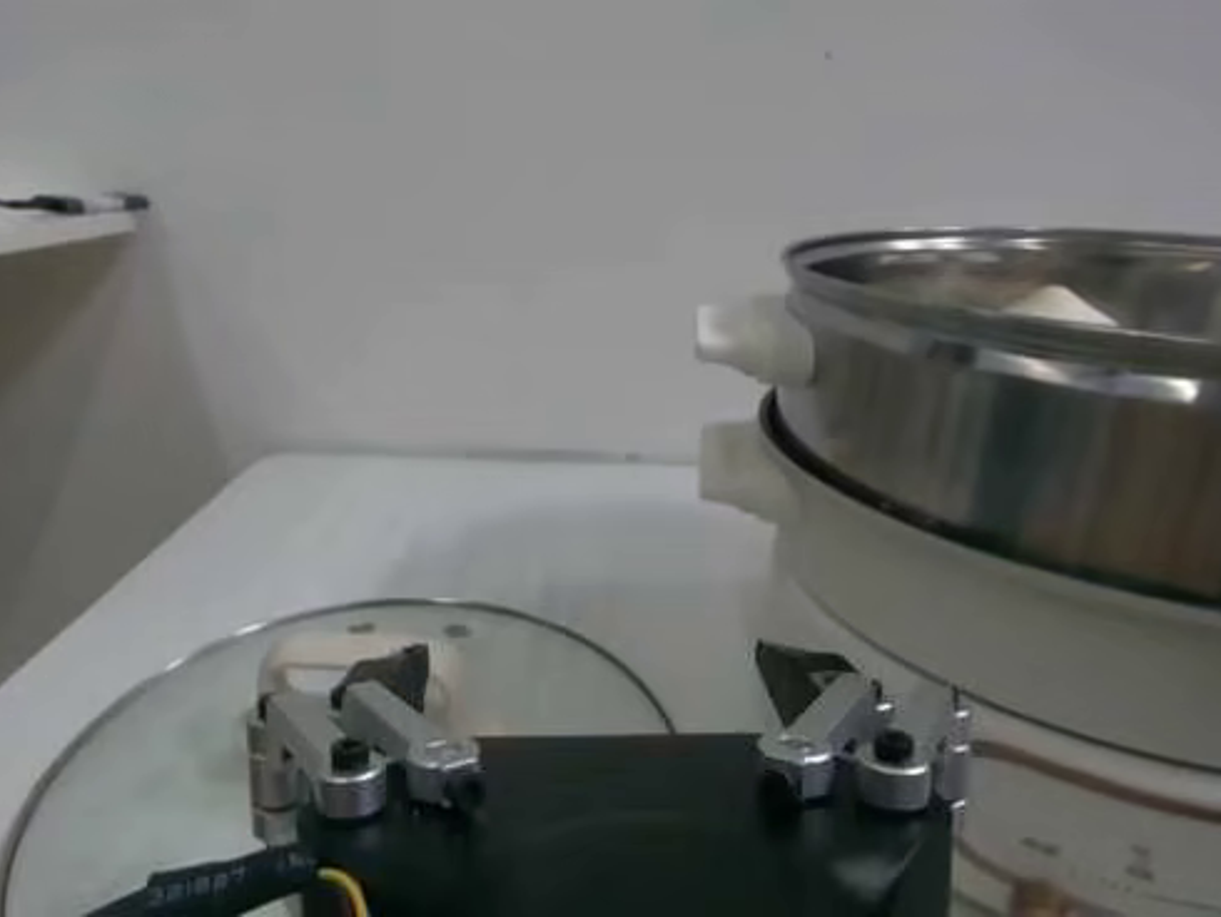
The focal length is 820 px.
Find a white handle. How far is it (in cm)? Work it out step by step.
Position in the image: (753, 340)
Opposite edges: (696, 341), (811, 341)
Size in pixels = 811 - 696 = 115 px
Actual size ≈ 4.3 cm
Distance = focal length · actual size / size in pixels = 820 · 4.3 / 115 = 30.7 cm
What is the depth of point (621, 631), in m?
0.476
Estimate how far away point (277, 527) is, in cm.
59.9
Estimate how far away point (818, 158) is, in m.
0.619
